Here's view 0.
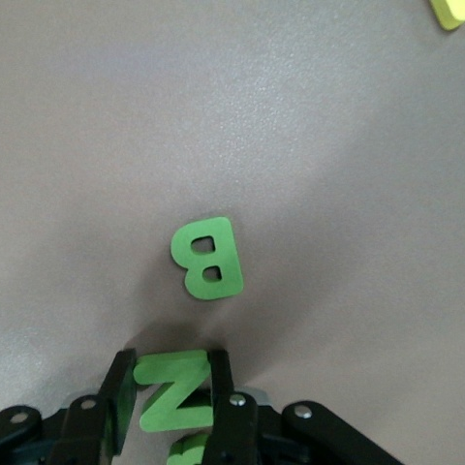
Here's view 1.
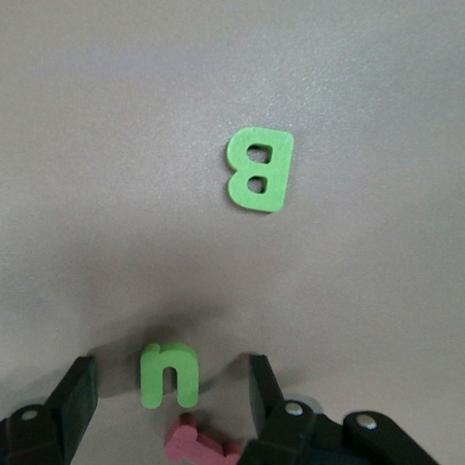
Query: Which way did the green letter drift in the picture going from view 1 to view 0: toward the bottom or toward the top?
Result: toward the bottom
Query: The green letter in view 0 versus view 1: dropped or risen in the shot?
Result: dropped
